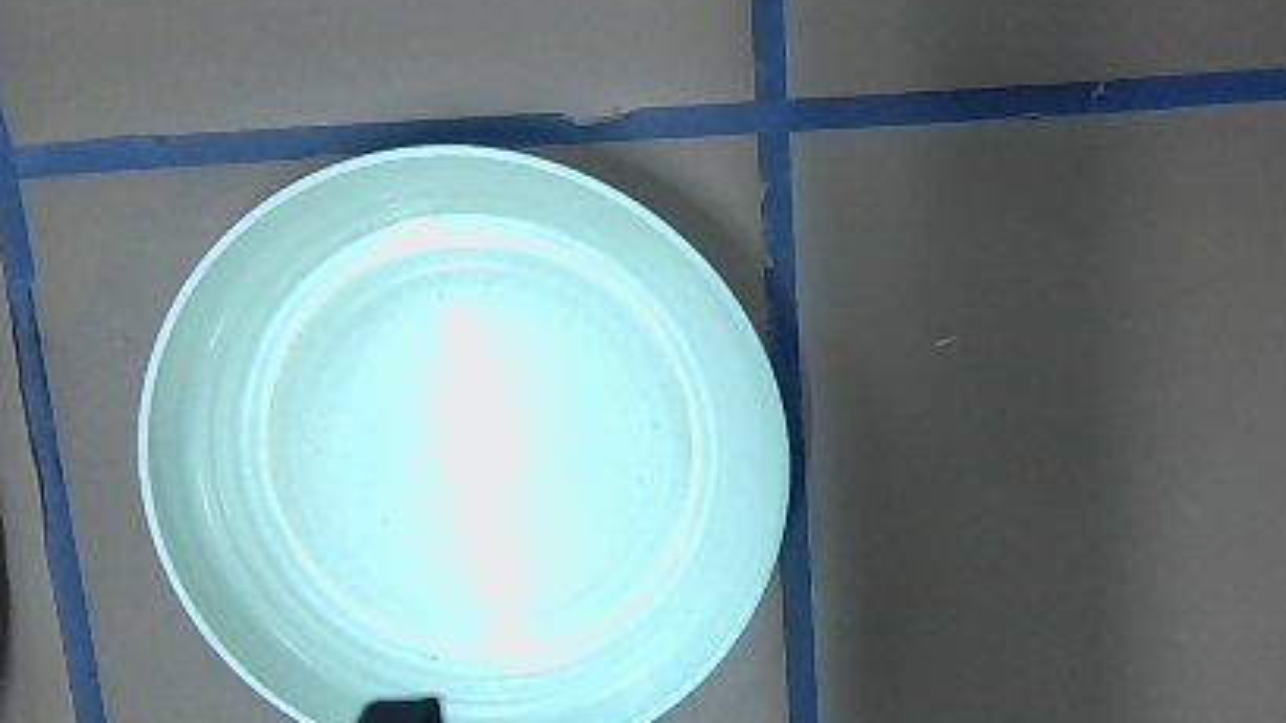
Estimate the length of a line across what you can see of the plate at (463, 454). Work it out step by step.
Physical size ≈ 19.9 cm
Opposite edges: (146, 376), (781, 535)
Apparent size = √((781 - 146)² + (535 - 376)²) = 655 px
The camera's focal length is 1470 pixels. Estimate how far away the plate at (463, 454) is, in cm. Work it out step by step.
Depth = focal length × physical size / apparent size = 1470 × 19.9 / 655 = 44.7 cm
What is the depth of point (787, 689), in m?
0.492
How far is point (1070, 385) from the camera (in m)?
0.470
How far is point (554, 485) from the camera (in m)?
0.469
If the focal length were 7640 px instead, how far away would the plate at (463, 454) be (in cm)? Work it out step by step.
Depth = focal length × physical size / apparent size = 7640 × 19.9 / 655 = 232.1 cm
